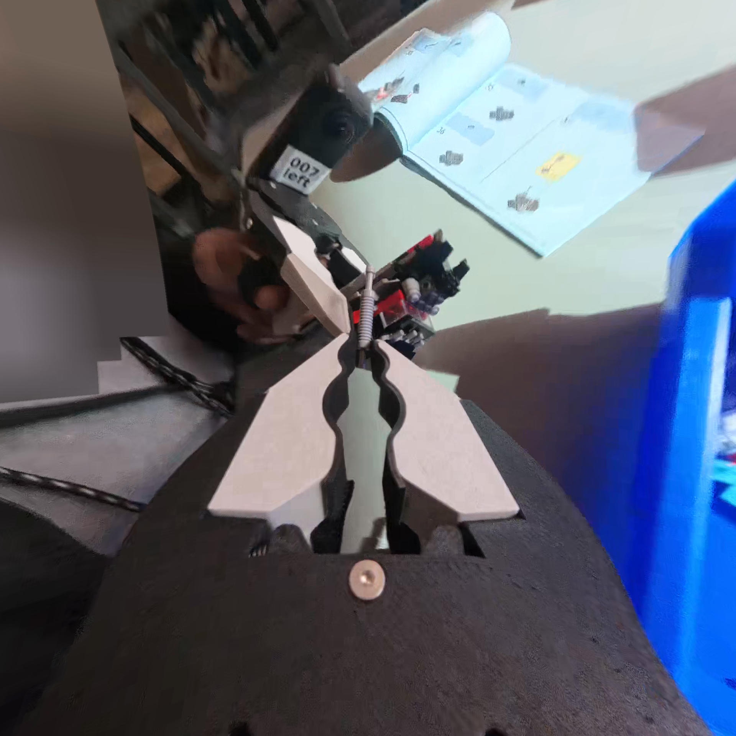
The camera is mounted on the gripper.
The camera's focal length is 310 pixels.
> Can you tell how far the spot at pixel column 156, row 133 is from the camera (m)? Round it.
3.19 m
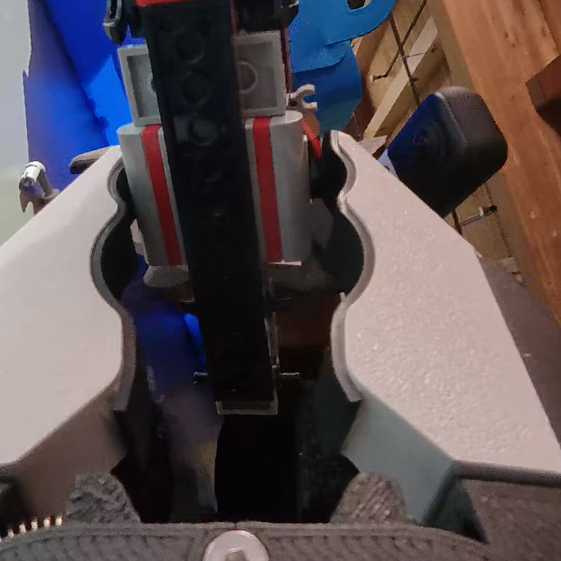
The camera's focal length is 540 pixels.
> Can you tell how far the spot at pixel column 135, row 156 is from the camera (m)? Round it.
0.10 m
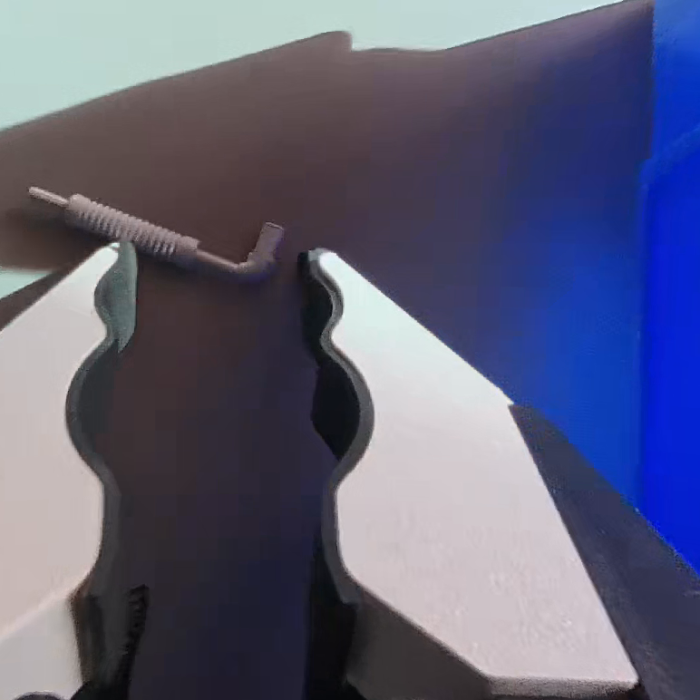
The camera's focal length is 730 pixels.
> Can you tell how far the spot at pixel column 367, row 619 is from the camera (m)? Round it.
0.07 m
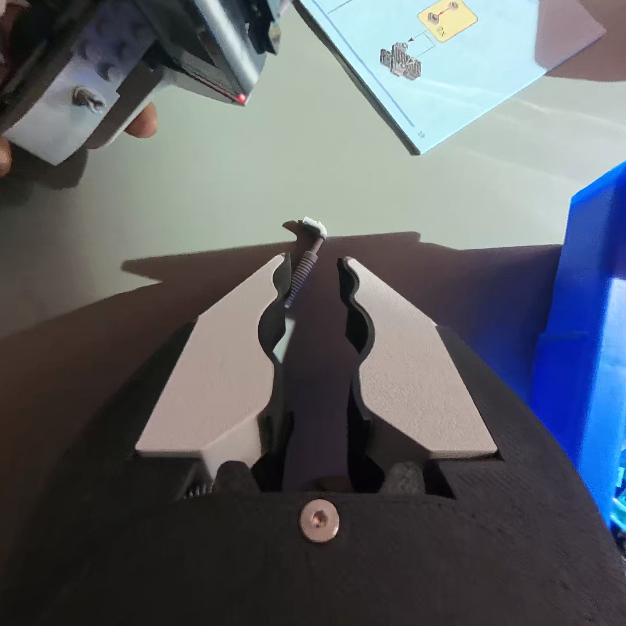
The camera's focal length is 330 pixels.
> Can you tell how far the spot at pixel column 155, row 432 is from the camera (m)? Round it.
0.07 m
